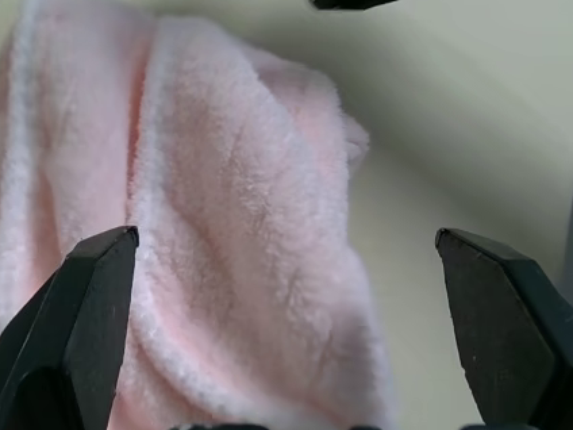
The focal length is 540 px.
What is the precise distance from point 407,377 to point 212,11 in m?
0.19

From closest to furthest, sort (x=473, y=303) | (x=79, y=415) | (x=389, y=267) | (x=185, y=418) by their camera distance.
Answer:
(x=79, y=415), (x=473, y=303), (x=185, y=418), (x=389, y=267)

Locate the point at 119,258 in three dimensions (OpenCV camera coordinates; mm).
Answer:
(-35, 9, 110)

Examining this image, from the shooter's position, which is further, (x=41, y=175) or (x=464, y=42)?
(x=464, y=42)

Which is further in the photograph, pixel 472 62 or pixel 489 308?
pixel 472 62

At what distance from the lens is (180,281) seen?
0.17m

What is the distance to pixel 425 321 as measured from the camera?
0.22 metres

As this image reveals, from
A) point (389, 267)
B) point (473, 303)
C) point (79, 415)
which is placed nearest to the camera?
point (79, 415)

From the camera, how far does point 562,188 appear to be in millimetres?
278

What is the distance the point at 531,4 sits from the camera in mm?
344

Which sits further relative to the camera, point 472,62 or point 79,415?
point 472,62

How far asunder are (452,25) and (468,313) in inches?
9.55

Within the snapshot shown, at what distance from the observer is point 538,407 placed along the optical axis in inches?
3.33

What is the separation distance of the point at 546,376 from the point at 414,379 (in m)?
0.13

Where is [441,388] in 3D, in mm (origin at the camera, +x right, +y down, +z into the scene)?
(59, 67, 207)

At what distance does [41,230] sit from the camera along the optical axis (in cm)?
17.0

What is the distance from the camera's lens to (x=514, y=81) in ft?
1.00

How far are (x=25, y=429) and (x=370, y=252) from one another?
171mm

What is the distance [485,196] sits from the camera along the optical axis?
259 mm

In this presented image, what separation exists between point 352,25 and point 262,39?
0.05 metres

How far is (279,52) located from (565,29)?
200 millimetres

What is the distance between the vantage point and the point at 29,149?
174mm

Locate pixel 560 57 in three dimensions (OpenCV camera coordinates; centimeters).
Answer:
(16.3, -9.4, 32.7)
